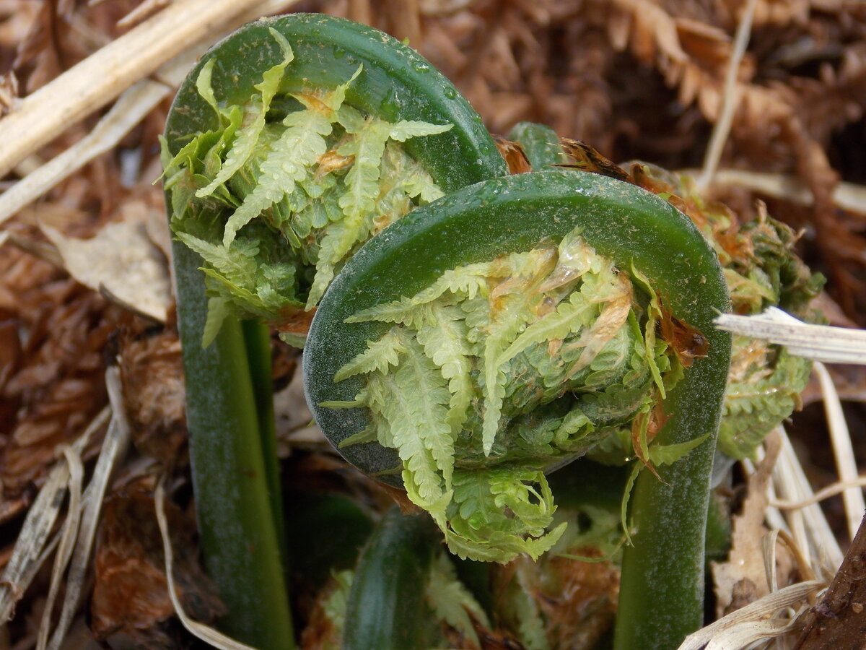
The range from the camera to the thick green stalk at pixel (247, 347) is 12 centimeters.
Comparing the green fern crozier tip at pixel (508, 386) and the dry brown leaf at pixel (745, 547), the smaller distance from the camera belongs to the green fern crozier tip.
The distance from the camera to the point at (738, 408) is 12 centimeters.
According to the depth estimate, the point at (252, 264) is 10 centimeters from the camera.
